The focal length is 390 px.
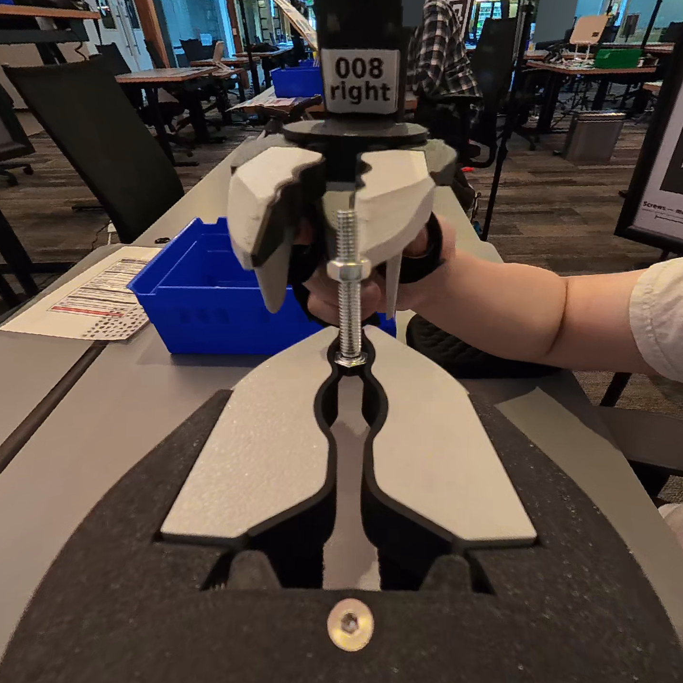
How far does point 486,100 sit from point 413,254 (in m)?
2.33

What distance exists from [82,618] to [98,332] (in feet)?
1.85

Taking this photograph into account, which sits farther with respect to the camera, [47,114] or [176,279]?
[47,114]

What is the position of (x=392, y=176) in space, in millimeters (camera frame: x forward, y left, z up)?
(137, -18, 58)

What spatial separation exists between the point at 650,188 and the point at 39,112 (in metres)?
1.29

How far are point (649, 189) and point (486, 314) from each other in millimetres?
549

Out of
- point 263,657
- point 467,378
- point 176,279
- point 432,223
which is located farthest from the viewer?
point 176,279

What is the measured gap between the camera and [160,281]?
48.7cm

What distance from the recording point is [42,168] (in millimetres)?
4305

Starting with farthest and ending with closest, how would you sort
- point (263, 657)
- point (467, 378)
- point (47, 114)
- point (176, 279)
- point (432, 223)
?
point (47, 114)
point (176, 279)
point (467, 378)
point (432, 223)
point (263, 657)

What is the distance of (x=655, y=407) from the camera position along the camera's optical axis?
130.2 centimetres

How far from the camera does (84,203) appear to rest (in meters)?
3.24

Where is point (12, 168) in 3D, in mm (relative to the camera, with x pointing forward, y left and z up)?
(4169, 3376, 1780)

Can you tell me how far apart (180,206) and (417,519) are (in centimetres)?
115.2

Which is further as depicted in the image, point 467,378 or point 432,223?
point 467,378

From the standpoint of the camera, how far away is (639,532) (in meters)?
0.29

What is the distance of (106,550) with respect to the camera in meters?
0.06

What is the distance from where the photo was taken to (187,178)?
3829 mm

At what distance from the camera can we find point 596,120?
3499 millimetres

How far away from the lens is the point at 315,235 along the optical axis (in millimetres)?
185

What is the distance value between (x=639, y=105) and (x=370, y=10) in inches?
236.26

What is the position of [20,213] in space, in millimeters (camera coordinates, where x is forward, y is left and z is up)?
(3158, 2506, 999)

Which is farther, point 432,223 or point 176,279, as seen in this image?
point 176,279
